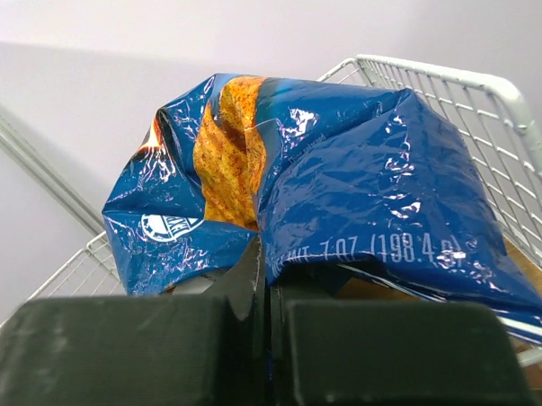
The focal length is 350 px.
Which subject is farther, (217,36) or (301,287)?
(217,36)

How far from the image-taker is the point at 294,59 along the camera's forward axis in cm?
50.1

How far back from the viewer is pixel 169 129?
0.177 m

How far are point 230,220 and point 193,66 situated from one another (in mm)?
451

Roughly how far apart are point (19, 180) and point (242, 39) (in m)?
0.531

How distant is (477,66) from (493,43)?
1.13 inches

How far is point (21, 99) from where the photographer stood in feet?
2.151

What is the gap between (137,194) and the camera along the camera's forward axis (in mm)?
171

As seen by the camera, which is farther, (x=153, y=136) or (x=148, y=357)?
(x=153, y=136)

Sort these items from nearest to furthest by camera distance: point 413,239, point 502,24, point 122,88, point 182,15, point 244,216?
point 413,239 → point 244,216 → point 502,24 → point 182,15 → point 122,88

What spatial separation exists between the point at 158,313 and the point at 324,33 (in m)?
0.508

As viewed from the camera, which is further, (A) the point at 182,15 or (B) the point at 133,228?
(A) the point at 182,15

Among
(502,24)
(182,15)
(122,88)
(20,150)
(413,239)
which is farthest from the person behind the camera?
(20,150)

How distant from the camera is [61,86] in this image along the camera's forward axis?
0.620 metres

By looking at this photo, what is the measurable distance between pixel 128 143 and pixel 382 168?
2.078 ft

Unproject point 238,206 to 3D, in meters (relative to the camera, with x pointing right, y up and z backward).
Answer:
(-0.014, -0.001, -0.155)

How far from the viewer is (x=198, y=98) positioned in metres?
0.173

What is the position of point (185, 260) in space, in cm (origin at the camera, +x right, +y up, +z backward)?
(-3.4, -2.3, -14.2)

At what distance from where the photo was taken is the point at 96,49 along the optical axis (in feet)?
1.857

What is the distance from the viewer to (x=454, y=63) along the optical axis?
1.484 feet

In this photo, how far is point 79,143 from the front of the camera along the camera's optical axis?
67.9 cm

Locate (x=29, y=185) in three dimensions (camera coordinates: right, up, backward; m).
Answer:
(-0.486, 0.035, -0.710)
